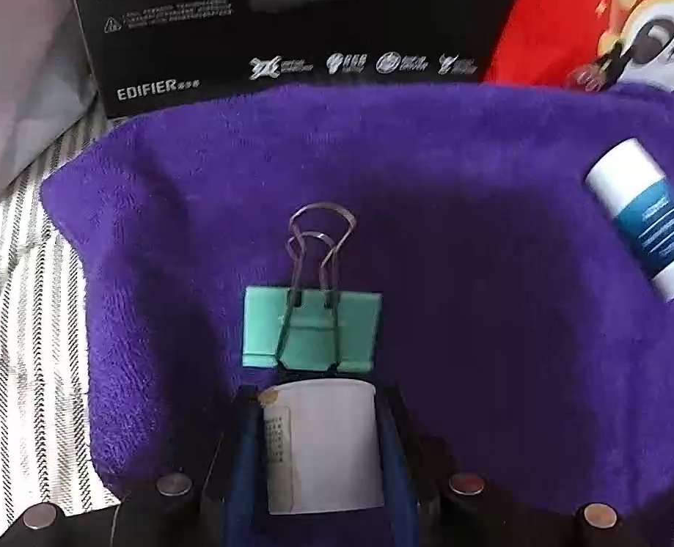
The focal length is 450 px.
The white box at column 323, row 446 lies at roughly 9.6 centimetres from the camera.
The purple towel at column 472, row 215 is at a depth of 18.5 centimetres.
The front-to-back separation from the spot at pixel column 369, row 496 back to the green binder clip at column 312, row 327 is 4.2 centimetres.
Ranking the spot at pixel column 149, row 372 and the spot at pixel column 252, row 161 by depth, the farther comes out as the spot at pixel column 252, row 161.
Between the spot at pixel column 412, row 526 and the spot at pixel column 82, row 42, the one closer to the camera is the spot at pixel column 412, row 526.
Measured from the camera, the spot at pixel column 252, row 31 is 17.7 centimetres away.
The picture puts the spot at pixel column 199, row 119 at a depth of 15.2 centimetres.
